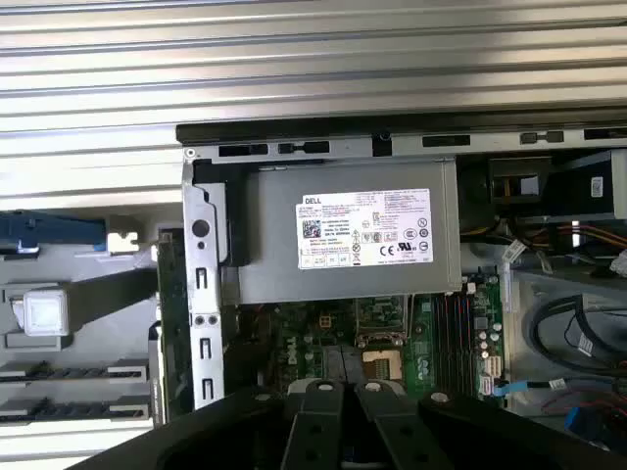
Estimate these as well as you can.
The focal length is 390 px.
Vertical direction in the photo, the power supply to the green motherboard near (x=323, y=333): down.
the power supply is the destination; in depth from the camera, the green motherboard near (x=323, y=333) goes closer
